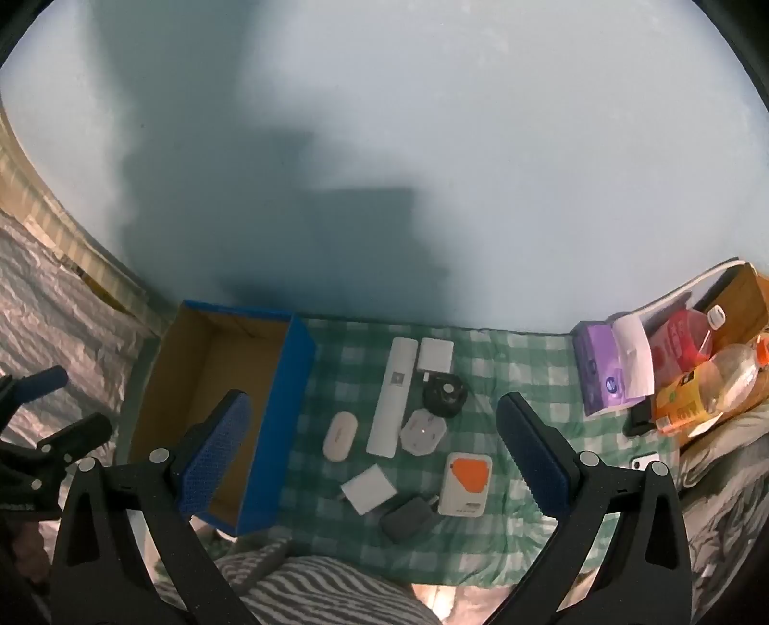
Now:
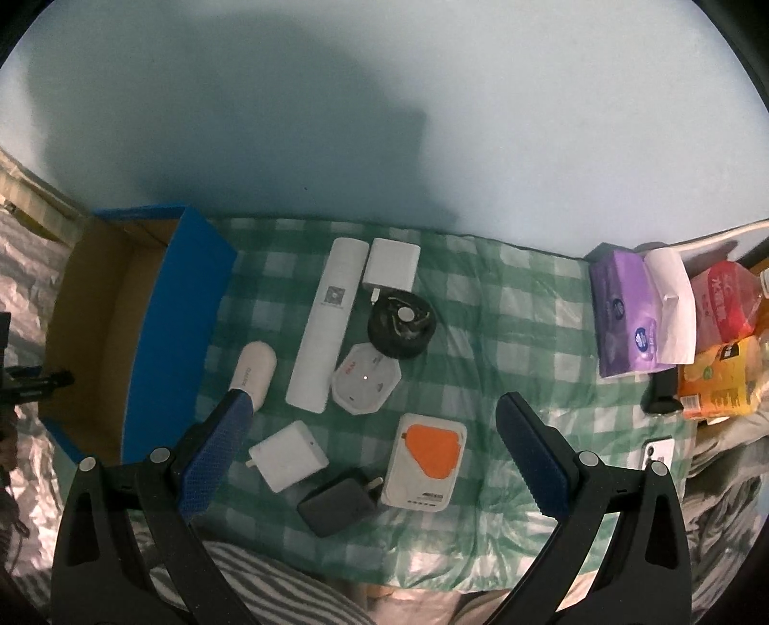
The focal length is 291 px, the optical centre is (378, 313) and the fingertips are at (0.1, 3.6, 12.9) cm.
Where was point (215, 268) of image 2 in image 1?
[305, 357]
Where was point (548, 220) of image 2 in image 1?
[538, 313]
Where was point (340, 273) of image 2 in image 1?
[400, 362]
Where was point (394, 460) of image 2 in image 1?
[445, 483]
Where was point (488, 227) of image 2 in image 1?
[496, 320]
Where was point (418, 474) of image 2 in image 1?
[462, 491]
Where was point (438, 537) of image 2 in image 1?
[478, 539]
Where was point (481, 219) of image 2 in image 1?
[491, 315]
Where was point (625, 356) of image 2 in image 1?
[599, 398]
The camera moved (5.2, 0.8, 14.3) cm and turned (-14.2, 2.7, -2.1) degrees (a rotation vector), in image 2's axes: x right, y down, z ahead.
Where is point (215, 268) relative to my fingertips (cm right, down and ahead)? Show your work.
Match in image 1: (305, 357)
Lens distortion: too large to triangulate
Estimated depth ≈ 28.8 cm
Right of the camera ≈ -18.4 cm
Down from the camera ≈ -5.2 cm
From the fingertips = (right, down, depth) - fingertips = (-18.4, -5.2, 28.8) - (0.1, 3.6, 12.9) = (-18.5, -8.8, 15.9) cm
Between the fingers? no
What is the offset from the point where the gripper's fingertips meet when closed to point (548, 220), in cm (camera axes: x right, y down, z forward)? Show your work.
Match in image 1: (538, 313)
Lens distortion: too large to triangulate
Estimated depth ≈ 25.8 cm
Right of the camera ≈ 18.0 cm
Down from the camera ≈ -9.9 cm
From the fingertips = (right, down, depth) - fingertips = (18.0, -9.9, 25.8) - (0.1, 3.6, 12.9) = (17.9, -13.5, 12.9) cm
Between the fingers? no
